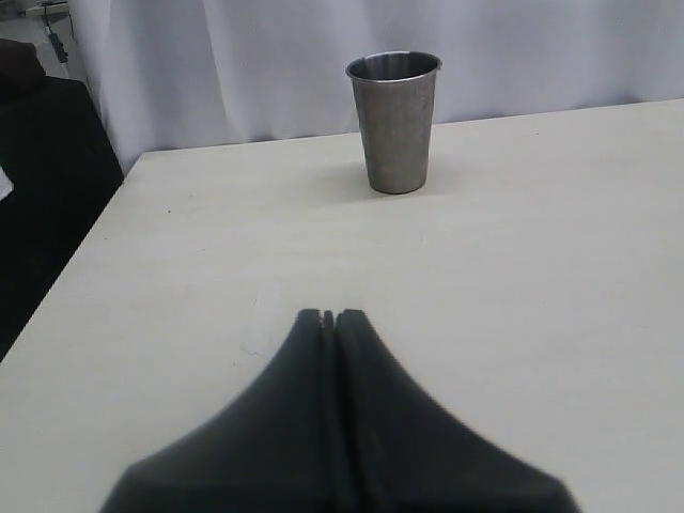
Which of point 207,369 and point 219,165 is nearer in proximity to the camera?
point 207,369

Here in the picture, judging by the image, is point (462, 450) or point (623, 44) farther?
point (623, 44)

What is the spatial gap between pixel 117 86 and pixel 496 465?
682 millimetres

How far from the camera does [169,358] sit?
14.74 inches

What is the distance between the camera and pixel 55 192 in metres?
0.547

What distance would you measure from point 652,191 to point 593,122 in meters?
0.171

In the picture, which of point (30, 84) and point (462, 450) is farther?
point (30, 84)

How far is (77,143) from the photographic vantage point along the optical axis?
22.57 inches

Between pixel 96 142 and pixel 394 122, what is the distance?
34.5cm

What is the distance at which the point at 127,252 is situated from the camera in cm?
49.8

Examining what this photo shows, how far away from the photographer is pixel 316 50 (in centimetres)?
63.1

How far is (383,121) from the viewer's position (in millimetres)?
491

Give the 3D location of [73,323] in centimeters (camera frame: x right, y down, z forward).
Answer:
(-21.1, 7.2, 42.0)

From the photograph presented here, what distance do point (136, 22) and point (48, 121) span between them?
0.160 meters

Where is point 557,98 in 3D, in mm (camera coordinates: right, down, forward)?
(275, -170, 672)

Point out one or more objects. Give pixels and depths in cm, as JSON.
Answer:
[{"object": "steel cup", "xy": [394, 120], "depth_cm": 48.7}]

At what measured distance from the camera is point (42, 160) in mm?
532

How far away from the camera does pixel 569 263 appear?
0.417 meters
